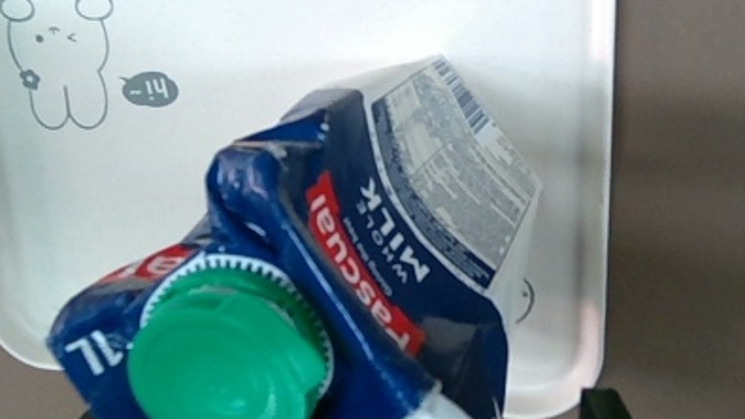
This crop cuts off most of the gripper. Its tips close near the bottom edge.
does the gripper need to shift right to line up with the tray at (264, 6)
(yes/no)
no

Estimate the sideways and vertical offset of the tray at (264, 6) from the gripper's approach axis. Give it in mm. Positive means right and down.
[-54, -99]

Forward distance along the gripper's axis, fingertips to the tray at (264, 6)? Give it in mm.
162

